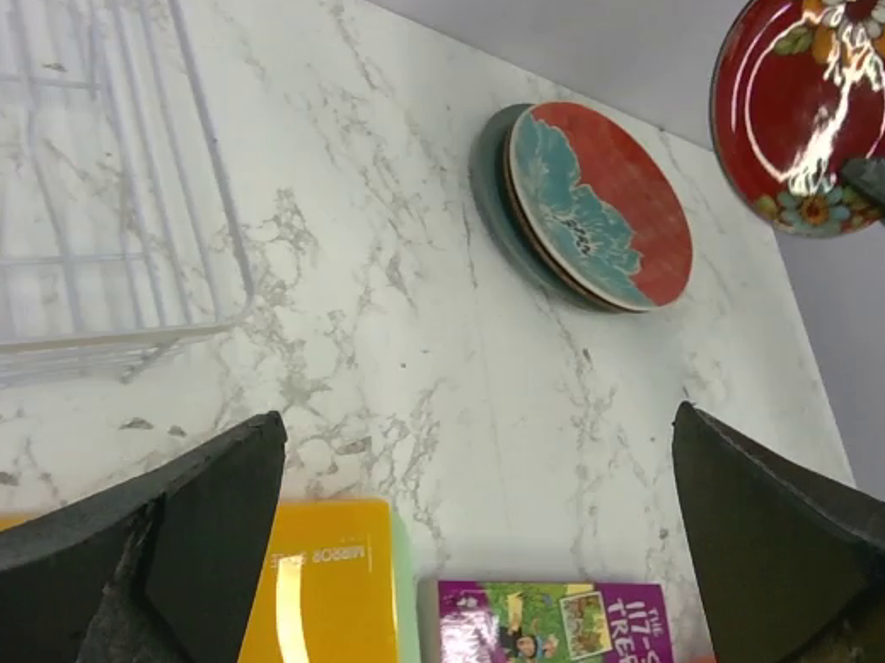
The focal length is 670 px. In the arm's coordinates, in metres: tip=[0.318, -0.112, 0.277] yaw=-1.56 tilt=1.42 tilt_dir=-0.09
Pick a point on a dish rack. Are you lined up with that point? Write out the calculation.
Dish rack: at (86, 236)
Going straight down, the gripper lands at: (191, 590)
Offset right in the image ≈ -0.097 m
Offset up in the image ≈ 0.180 m
Image right, in the arm's axes = (cos(yaw), sin(yaw)) = (cos(-1.56), sin(-1.56)) = (0.011, -1.000)
Image up, in the arm's axes = (-sin(yaw), cos(yaw)) = (1.000, 0.011)
Move = offset right × image right + offset up × image up = -0.097 × (0.011, -1.000) + 0.180 × (1.000, 0.011) = (0.179, 0.099) m
Target = tip + move = (0.318, -0.112) + (0.179, 0.099) = (0.497, -0.013) m
Distance to move = √(0.179² + 0.099²) = 0.205 m
Lined up (within 0.02 m)? 0.205 ≥ 0.02, so no
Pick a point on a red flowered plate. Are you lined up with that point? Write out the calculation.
Red flowered plate: at (832, 74)
Going straight down, the gripper lands at: (191, 590)
Offset right in the image ≈ 0.253 m
Offset up in the image ≈ 0.288 m
Image right, in the arm's axes = (cos(yaw), sin(yaw)) = (cos(-1.56), sin(-1.56)) = (0.011, -1.000)
Image up, in the arm's axes = (-sin(yaw), cos(yaw)) = (1.000, 0.011)
Move = offset right × image right + offset up × image up = 0.253 × (0.011, -1.000) + 0.288 × (1.000, 0.011) = (0.291, -0.250) m
Target = tip + move = (0.318, -0.112) + (0.291, -0.250) = (0.609, -0.362) m
Distance to move = √(0.291² + (-0.250)²) = 0.384 m
Lined up (within 0.02 m)? 0.384 ≥ 0.02, so no
